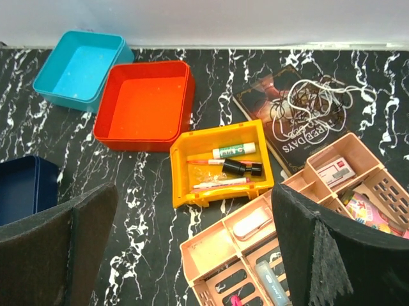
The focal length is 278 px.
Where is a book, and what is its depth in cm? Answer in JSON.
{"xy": [261, 98], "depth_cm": 56.2}
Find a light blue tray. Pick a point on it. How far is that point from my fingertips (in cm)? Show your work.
Where the fingertips would meet: pixel (192, 189), depth: about 14.9 cm
Light blue tray: pixel (79, 67), depth: about 71.5 cm
Forward = object depth - fingertip depth = 71.5 - 14.9 = 56.6 cm
Right of the fingertips: about -32.3 cm
Down from the fingertips: about -24.8 cm
Distance = sqrt(forward^2 + right^2 + down^2) = sqrt(56.6^2 + (-32.3)^2 + (-24.8)^2) = 69.7 cm
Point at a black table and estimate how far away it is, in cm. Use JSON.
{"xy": [217, 76], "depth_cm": 61.9}
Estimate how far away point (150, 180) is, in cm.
56.0
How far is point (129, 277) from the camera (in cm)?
49.9
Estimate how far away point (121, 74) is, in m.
0.64
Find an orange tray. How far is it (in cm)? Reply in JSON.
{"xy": [140, 105], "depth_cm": 62.9}
